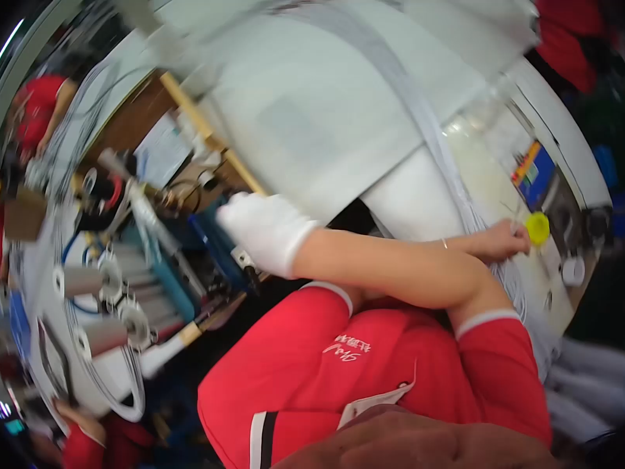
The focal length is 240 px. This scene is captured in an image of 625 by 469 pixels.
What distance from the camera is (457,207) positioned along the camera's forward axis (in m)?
0.380

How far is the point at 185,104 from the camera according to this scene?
0.401m

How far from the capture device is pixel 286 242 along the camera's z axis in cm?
24.8

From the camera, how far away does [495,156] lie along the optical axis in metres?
0.386

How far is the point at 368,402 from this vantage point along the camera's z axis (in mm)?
167

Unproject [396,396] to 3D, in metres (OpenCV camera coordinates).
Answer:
(0.077, 0.152, 0.177)

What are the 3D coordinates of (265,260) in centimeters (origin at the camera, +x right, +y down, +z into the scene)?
(-5.0, 2.7, 25.3)

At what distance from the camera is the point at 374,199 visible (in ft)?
1.348

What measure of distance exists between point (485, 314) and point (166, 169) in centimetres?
55.2

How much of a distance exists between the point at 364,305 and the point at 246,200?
233 mm

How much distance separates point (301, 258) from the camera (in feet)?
0.818

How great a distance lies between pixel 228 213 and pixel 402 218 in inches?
11.36

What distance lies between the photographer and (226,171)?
39.9 centimetres

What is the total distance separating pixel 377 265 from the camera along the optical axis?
0.249m

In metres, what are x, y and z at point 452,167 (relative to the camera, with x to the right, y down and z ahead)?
(0.257, -0.122, 0.377)
